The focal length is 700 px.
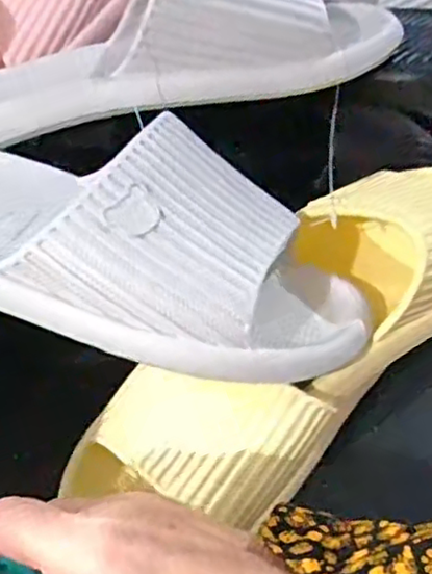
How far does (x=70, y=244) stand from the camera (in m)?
0.295

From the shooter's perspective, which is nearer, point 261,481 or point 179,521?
point 179,521

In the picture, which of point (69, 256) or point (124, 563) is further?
point (69, 256)

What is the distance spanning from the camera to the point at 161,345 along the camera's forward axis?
29.6 centimetres

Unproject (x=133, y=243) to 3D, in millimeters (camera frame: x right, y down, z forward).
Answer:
(-34, -17, 296)

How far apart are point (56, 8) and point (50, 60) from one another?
3.8cm

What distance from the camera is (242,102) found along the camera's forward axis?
40.0cm

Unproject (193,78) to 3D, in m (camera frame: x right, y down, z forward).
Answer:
(-0.012, -0.109, 0.385)

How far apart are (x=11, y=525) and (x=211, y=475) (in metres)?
0.100

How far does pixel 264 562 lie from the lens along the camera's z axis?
22.5 centimetres

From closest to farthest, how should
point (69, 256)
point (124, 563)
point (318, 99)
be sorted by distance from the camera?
point (124, 563) < point (69, 256) < point (318, 99)

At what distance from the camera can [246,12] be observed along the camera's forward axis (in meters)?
0.375

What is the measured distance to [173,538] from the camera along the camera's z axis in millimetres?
223

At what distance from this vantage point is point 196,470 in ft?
1.000

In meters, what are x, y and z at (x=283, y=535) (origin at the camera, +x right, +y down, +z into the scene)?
(0.024, 0.087, 0.238)

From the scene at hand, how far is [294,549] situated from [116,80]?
0.264m

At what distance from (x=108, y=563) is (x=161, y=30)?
0.880 ft

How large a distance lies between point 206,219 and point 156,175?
0.029 m

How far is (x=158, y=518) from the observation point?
9.01 inches

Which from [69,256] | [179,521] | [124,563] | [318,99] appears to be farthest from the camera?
[318,99]

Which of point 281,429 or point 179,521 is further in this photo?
point 281,429

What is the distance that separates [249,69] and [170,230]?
128 millimetres

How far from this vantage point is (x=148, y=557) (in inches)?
8.33
